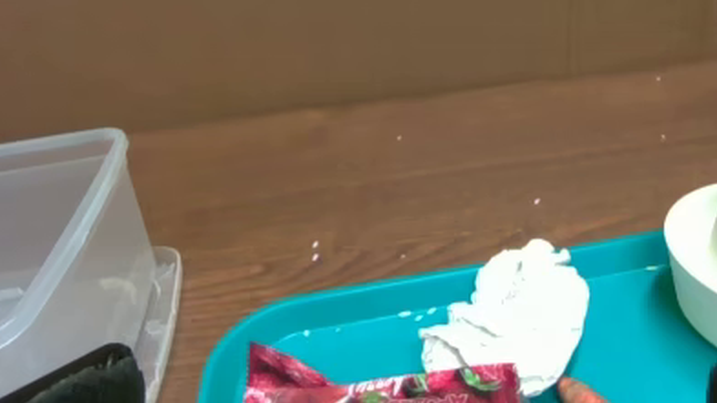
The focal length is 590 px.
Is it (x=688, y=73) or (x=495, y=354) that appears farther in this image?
(x=688, y=73)

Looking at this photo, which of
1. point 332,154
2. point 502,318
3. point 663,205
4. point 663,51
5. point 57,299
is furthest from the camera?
point 663,51

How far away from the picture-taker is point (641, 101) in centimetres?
51.1

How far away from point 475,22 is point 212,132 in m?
0.281

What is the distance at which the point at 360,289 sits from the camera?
348 mm

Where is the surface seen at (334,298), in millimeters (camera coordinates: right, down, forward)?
(-12, 55, 347)

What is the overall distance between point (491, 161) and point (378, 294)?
0.576 ft

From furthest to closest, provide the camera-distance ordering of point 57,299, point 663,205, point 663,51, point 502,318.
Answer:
1. point 663,51
2. point 663,205
3. point 502,318
4. point 57,299

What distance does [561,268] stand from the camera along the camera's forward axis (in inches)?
12.04

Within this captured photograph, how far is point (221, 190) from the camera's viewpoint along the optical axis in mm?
502

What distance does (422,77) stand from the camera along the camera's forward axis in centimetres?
60.8

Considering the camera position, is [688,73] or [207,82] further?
[207,82]

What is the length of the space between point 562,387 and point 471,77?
0.396 m

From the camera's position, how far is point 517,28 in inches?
22.63

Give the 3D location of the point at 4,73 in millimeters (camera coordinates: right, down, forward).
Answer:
(-347, -128, 619)

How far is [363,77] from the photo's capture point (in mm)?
610

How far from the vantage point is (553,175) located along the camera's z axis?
43.4 cm

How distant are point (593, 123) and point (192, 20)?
15.27 inches

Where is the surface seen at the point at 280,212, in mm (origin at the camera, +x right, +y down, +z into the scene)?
(-57, 8, 457)

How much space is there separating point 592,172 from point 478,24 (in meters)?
0.219

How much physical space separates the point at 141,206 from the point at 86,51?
20.3 cm

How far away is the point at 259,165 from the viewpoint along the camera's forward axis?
52.8 centimetres
